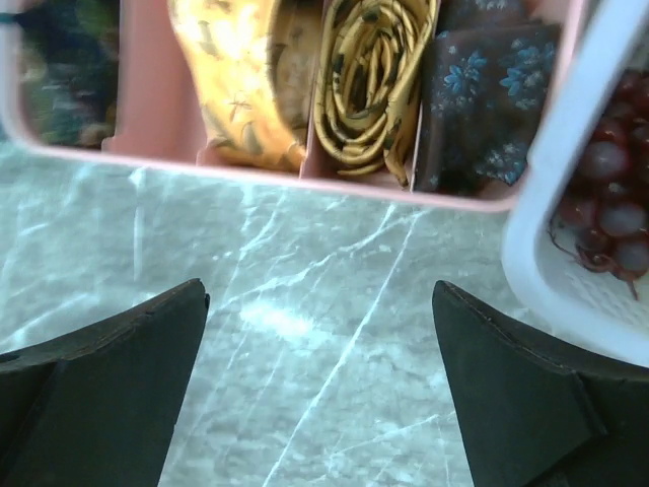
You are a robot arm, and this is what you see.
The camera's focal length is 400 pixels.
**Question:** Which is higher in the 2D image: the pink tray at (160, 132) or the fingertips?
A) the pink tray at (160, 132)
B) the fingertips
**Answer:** A

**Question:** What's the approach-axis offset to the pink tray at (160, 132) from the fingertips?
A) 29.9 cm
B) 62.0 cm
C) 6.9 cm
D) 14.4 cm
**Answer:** D

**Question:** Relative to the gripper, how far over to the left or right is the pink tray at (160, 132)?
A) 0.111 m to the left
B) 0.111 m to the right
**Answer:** A

